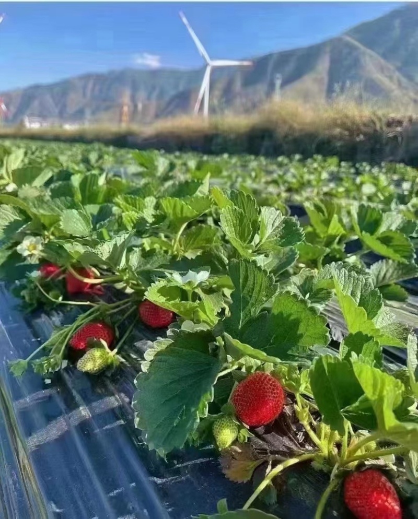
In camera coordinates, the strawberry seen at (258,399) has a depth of 53.2 centimetres.
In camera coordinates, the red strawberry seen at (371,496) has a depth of 49.1 centimetres.
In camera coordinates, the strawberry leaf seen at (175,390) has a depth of 52.5 centimetres.
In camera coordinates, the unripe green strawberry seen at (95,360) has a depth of 69.7 centimetres.
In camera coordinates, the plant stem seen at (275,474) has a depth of 52.1 centimetres.
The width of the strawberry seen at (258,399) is 3.6 centimetres.
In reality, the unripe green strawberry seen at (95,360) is 2.1 centimetres wide.
